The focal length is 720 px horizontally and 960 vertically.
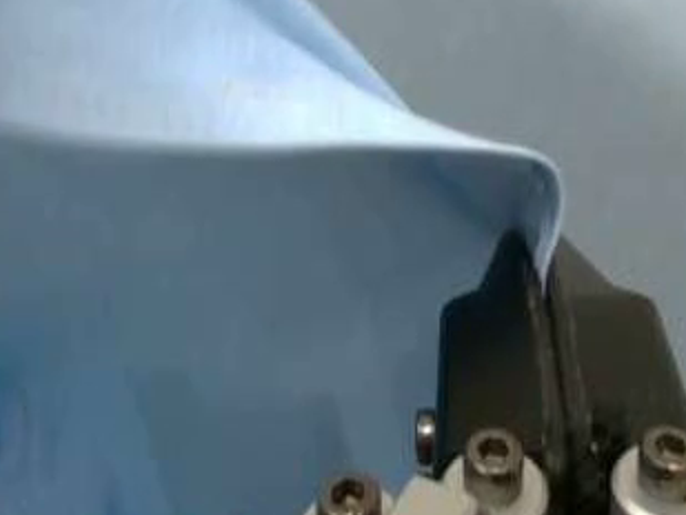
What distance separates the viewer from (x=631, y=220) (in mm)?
450

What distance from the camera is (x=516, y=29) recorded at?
1.530 feet

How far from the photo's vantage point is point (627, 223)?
45.2 centimetres

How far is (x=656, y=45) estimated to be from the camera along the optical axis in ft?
1.403

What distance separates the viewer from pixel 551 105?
464 millimetres

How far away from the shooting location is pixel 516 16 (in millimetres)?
465
